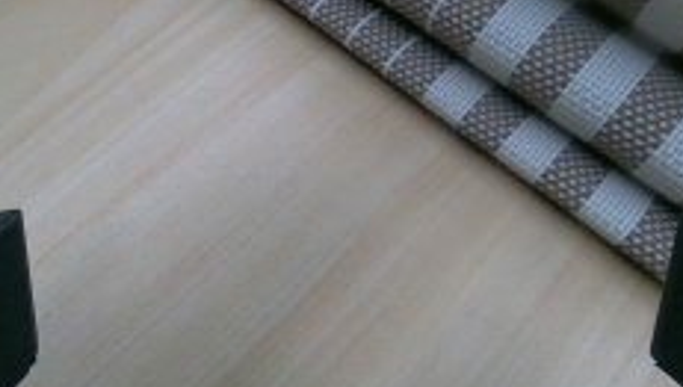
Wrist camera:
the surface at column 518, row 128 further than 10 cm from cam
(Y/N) Y.
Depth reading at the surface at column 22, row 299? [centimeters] I'd estimate 7.9 cm.
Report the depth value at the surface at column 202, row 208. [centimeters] Close to 14.9 cm.
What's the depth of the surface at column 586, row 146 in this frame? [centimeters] The surface at column 586, row 146 sits about 16.1 cm away.
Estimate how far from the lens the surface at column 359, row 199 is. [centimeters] Its depth is about 15.6 cm.
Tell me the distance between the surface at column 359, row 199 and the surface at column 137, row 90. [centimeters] Estimated: 6.4 cm.
